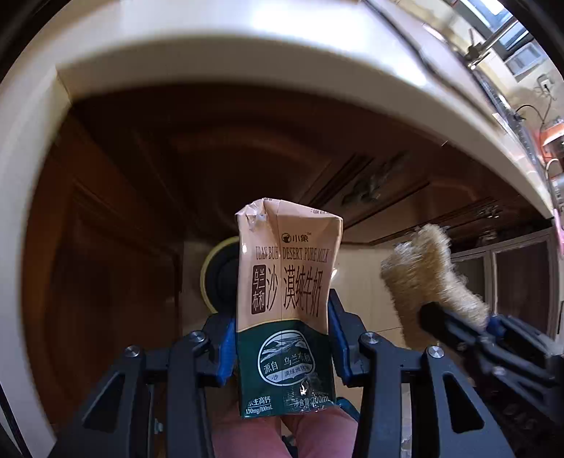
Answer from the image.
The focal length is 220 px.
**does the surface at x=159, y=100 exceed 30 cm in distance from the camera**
no

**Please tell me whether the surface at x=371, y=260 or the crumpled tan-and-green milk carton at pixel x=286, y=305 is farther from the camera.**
surface at x=371, y=260

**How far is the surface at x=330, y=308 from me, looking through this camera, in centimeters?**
10.0

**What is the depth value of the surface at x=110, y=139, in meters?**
0.172

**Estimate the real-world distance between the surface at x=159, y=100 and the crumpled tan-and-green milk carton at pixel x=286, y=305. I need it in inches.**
7.0

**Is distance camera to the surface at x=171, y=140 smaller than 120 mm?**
no

